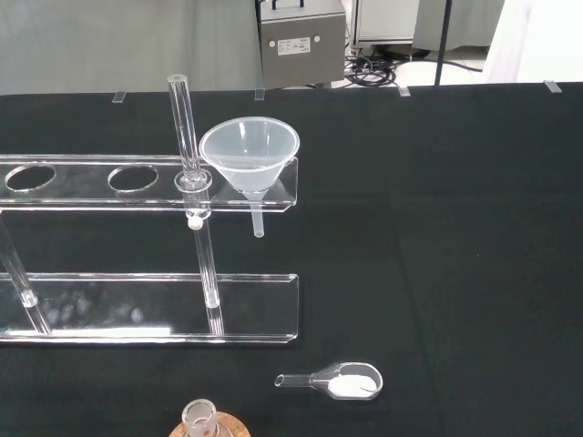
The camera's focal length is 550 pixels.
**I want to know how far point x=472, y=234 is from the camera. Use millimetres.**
Somewhere near 740 millimetres.

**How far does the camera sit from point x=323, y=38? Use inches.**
About 67.4 inches from the camera.

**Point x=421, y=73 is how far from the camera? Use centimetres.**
It's roughly 215.5 centimetres from the lens.

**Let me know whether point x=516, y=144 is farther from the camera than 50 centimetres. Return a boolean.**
true

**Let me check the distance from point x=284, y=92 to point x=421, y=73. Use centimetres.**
Best guess: 126.5 centimetres.

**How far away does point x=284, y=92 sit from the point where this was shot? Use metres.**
It's roughly 1.043 metres from the lens.

